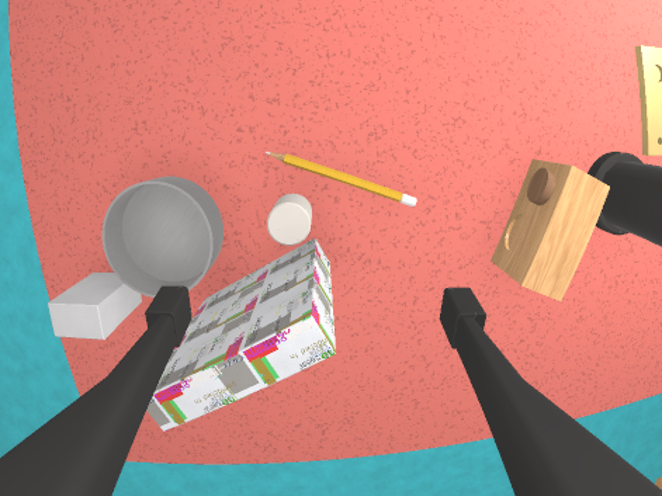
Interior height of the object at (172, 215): 40 mm
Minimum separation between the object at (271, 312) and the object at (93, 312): 72 mm
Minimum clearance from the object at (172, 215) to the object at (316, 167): 69 mm
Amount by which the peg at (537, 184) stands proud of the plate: 9 mm
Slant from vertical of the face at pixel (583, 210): 90°
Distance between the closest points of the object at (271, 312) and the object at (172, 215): 23 mm
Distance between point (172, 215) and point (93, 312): 123 mm
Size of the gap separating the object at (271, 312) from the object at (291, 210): 14 mm
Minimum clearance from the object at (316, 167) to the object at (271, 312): 59 mm
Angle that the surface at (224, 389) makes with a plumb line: 90°
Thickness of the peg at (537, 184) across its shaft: 34 mm
